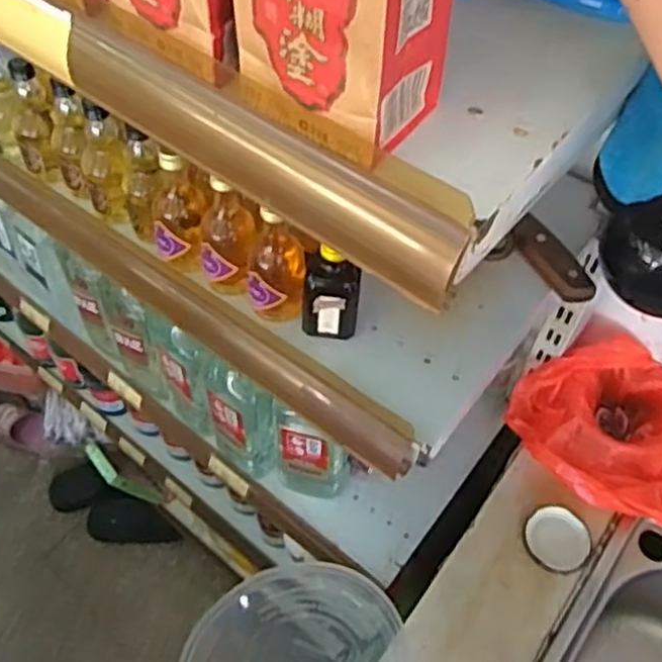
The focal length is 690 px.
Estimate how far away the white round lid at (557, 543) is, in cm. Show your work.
Edge pixels: (523, 539), (592, 539)
True size ≈ 6.7 cm
Apparent size = 592 − 523 = 69 px
Distance from the camera = focal length × true size ÷ apparent size = 690 × 6.7 ÷ 69 = 67.0 cm
